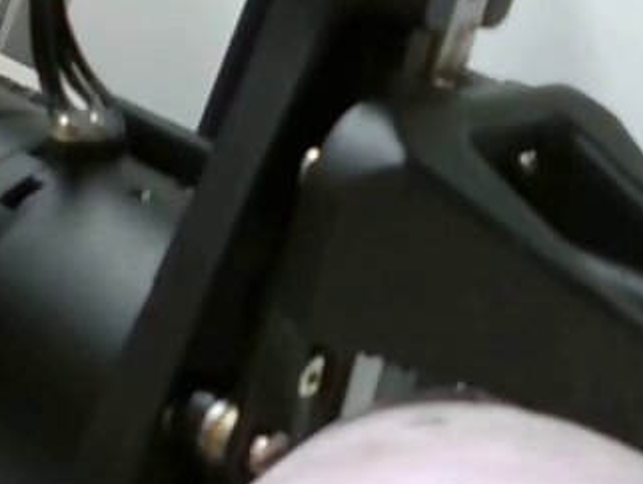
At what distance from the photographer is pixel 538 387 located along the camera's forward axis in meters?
0.122

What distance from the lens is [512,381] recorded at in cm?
12.4

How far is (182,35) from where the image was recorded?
853mm

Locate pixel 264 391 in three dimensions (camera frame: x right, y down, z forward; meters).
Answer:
(-0.007, 0.017, 0.139)

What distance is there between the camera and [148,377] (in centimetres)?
13.9

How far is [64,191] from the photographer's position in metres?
0.167

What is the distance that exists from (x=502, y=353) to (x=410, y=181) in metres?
0.020

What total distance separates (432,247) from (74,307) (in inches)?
2.08

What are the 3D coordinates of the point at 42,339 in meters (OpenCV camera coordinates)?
(-0.036, 0.012, 0.154)

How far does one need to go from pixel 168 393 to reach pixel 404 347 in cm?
2.9

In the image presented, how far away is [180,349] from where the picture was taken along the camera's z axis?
136 mm

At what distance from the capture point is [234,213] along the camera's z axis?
133 mm

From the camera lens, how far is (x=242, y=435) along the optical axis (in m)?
0.139

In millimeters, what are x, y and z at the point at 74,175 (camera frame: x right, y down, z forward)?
(-34, -9, 170)

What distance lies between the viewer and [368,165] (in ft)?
0.414

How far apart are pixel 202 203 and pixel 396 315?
0.084 ft
